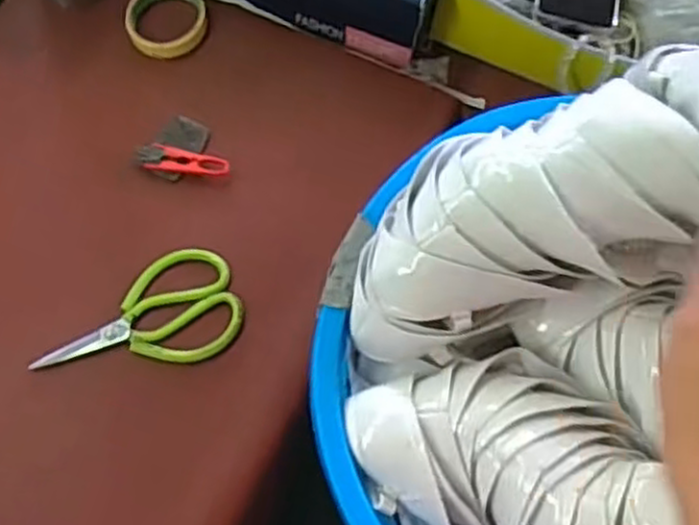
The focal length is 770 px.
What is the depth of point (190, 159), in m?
0.74
